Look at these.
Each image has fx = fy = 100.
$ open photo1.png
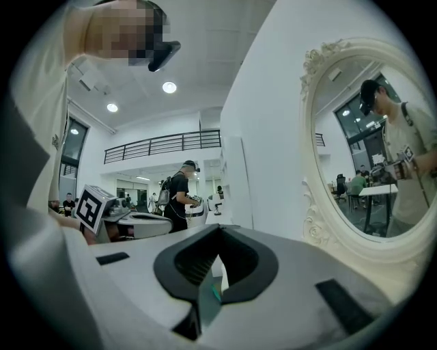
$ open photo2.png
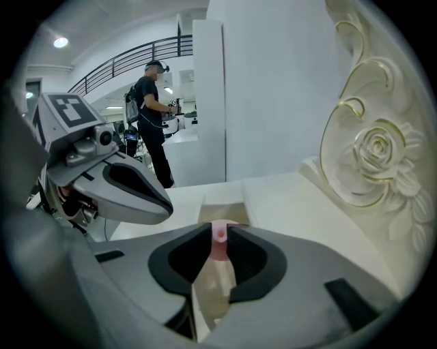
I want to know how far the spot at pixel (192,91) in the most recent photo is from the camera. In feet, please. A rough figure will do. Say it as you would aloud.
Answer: ten feet
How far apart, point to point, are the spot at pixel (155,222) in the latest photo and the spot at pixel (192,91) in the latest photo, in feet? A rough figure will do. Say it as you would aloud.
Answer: fourteen feet
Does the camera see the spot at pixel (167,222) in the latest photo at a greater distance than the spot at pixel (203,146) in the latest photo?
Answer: no
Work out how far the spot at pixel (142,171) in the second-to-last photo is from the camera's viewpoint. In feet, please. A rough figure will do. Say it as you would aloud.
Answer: thirteen feet
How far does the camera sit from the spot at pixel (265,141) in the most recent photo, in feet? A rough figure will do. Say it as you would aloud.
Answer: one foot
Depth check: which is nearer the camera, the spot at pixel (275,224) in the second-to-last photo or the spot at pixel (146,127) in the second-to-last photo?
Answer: the spot at pixel (275,224) in the second-to-last photo
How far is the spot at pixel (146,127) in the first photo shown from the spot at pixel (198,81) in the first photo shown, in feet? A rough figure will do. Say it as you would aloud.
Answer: ten feet
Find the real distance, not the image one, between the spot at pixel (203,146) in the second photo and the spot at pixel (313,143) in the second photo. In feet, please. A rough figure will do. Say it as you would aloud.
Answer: three feet
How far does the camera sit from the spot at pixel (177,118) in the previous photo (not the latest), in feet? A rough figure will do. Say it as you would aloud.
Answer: fourteen feet
